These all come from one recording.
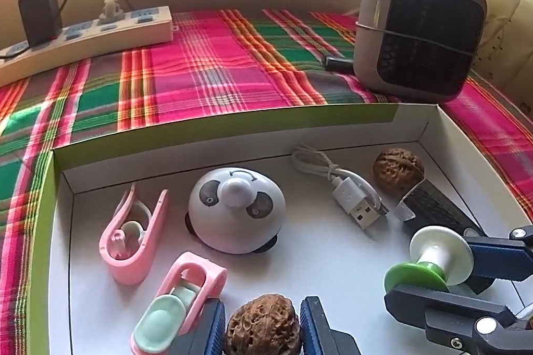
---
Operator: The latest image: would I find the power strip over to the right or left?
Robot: left
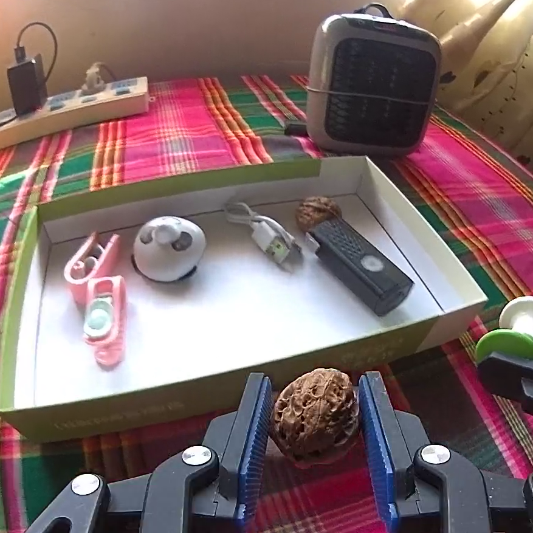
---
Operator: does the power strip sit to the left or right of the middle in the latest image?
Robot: left
